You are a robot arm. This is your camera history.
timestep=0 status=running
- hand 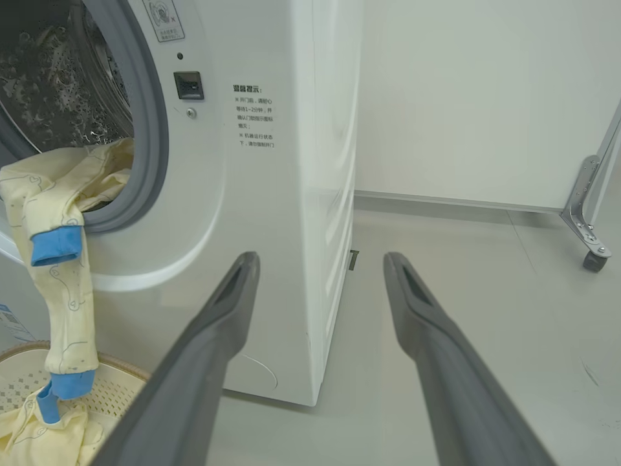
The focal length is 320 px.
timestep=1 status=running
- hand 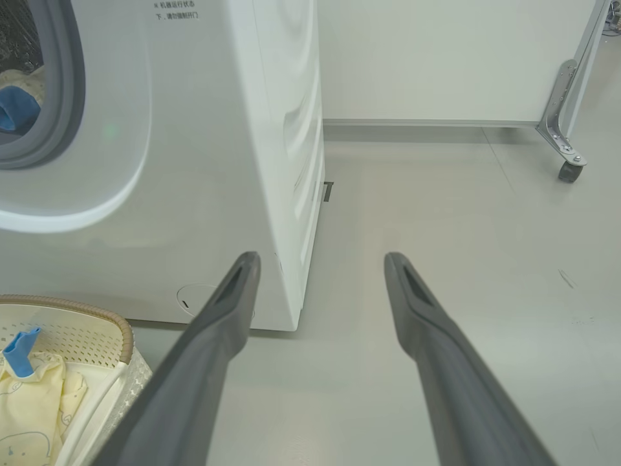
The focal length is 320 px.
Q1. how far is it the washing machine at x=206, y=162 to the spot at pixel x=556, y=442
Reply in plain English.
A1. Estimated: 42.0 cm.

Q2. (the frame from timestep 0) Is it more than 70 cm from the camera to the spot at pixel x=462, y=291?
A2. no

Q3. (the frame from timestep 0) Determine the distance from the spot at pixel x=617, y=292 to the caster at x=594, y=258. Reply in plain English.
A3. About 7.8 cm.

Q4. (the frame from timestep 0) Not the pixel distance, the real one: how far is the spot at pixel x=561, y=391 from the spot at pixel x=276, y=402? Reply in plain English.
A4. Looks like 39.1 cm.

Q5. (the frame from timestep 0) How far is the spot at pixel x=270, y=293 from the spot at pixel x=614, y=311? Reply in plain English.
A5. I'd say 63.1 cm.

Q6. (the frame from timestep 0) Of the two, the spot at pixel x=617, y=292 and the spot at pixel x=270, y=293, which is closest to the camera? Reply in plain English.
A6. the spot at pixel x=270, y=293

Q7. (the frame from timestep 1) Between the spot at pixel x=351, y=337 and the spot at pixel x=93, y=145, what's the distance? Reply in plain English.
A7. That's roughly 34.2 cm.

